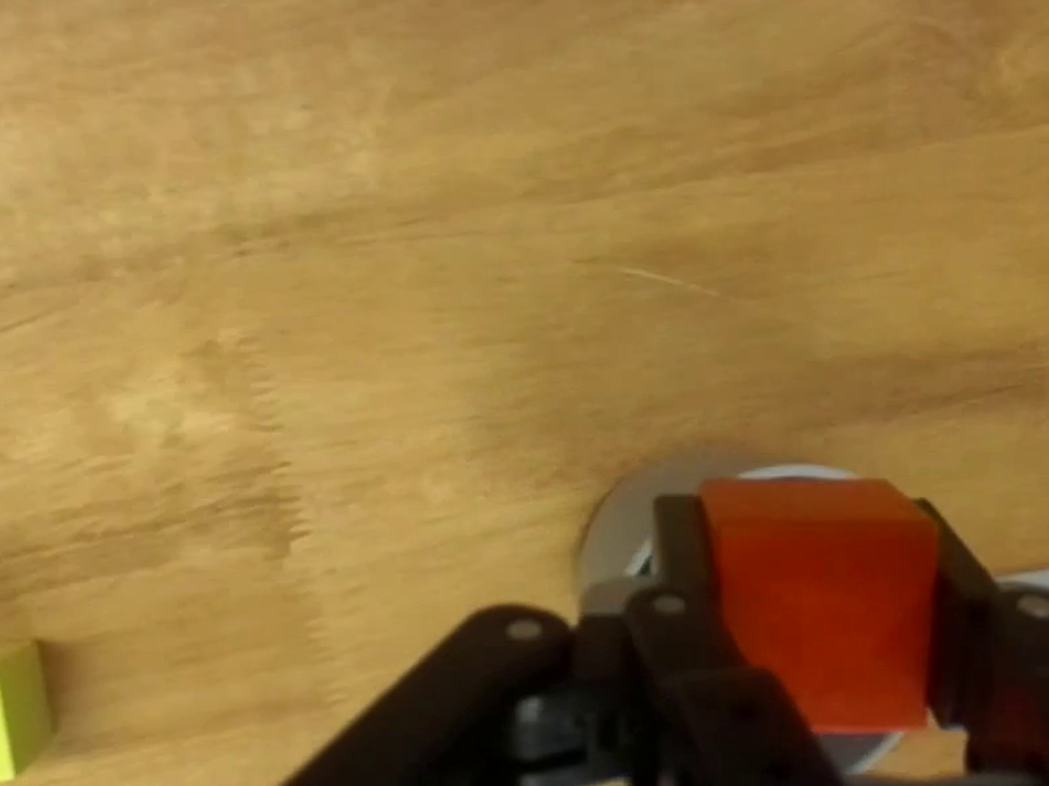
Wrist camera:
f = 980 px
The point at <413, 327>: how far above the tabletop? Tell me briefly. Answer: Relative to the tabletop, the height of the point at <413, 327> is 0 inches.
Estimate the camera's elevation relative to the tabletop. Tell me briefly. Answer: The lens's height over the tabletop is 10 inches.
